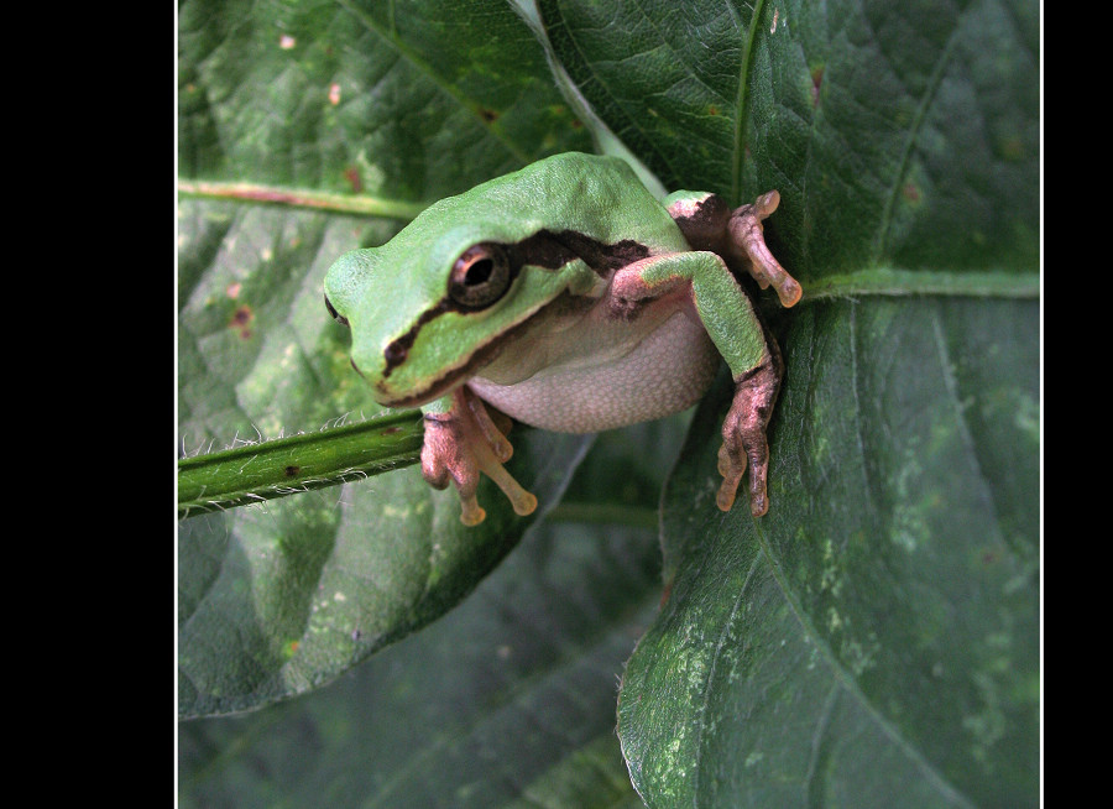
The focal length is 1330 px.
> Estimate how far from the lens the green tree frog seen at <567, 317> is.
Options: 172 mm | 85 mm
85 mm
